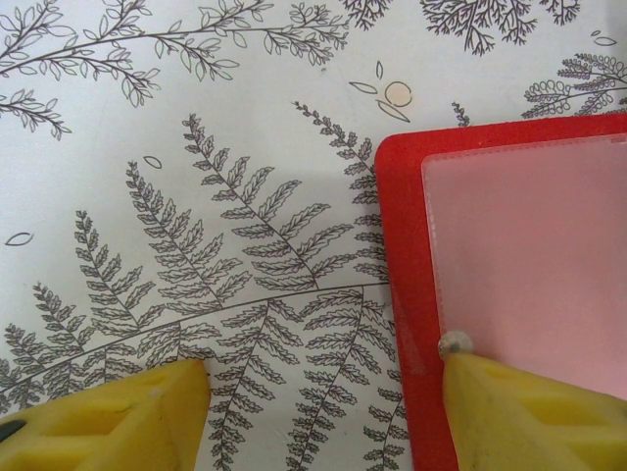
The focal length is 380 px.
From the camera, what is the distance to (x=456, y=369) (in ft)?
0.276

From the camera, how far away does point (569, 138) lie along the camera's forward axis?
0.096 m

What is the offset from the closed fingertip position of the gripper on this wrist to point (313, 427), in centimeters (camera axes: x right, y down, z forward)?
(-0.3, 1.4, 0.2)

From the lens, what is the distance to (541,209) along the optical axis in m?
0.095

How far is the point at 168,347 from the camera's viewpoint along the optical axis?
0.315ft

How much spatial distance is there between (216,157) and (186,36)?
0.114 feet

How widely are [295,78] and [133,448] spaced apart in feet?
0.298

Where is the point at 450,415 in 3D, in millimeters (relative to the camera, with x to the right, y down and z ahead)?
(31, 42, 89)

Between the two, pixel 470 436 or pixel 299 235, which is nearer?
pixel 470 436

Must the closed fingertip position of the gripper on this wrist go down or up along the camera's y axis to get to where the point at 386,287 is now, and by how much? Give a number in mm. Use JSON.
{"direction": "up", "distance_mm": 21}

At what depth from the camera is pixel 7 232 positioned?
9.7cm

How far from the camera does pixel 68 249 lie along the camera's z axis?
0.319 ft

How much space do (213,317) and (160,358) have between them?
0.055 feet

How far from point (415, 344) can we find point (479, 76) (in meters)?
0.075

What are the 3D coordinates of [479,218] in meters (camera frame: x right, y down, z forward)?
(0.040, -0.004, 0.094)

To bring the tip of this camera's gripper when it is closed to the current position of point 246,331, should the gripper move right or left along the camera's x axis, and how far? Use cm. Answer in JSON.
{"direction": "left", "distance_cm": 2.0}

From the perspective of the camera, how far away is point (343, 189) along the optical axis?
101mm

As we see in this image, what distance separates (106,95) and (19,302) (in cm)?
5.8

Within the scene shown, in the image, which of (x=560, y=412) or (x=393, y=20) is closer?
(x=560, y=412)

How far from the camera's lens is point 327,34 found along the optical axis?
105mm

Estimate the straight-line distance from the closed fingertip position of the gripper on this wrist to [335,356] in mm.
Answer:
6

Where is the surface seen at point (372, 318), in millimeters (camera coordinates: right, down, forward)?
(14, 21, 98)

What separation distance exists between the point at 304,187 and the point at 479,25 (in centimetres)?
6.8

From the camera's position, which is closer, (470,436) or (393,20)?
(470,436)

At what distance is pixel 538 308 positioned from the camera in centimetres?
9.5
